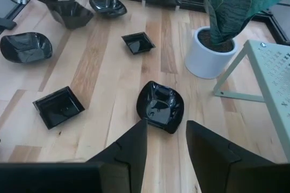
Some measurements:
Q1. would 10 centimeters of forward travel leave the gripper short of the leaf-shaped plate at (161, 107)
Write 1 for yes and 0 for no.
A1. 1

